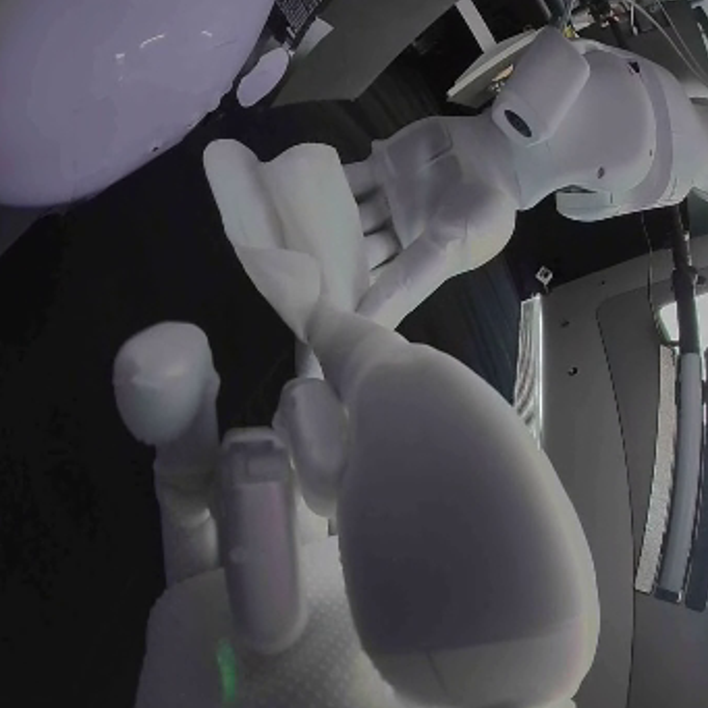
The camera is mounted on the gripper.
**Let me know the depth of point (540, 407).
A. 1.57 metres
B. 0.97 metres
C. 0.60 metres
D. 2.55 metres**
A

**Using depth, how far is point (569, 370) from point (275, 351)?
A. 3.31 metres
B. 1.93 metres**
B

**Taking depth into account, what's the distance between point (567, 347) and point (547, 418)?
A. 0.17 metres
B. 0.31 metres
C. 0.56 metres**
C

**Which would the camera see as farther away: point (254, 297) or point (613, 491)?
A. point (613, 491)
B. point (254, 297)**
A

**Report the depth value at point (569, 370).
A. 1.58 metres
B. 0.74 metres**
A

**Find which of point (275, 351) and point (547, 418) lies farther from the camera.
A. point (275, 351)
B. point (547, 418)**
B

